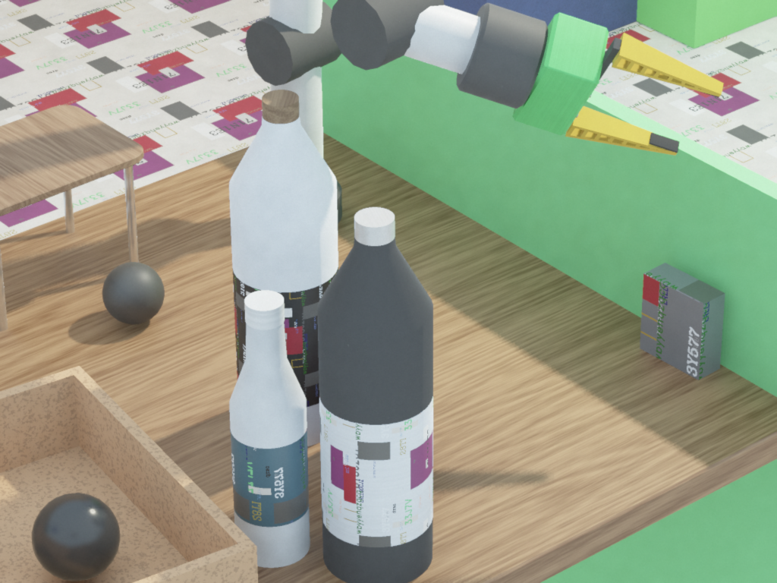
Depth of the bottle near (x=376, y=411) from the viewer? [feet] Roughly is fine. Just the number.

7

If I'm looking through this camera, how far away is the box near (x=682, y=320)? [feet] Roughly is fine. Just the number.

8

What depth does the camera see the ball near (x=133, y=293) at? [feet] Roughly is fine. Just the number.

8

